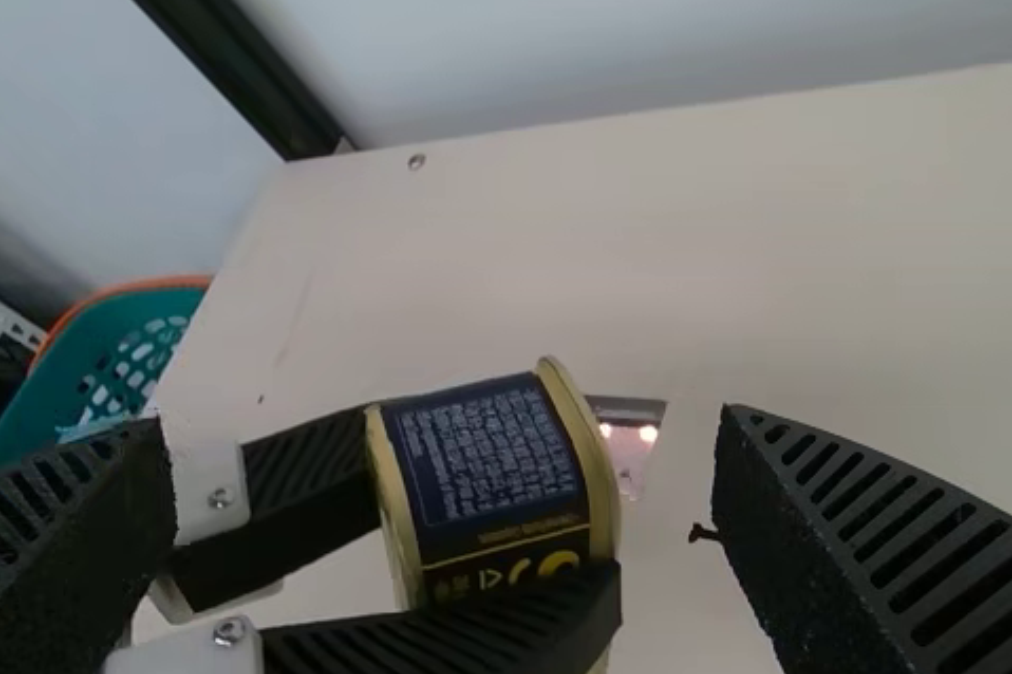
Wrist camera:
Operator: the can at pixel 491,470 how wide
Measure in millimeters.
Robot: approx. 50 mm
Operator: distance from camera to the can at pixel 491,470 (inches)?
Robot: approx. 7.1 in
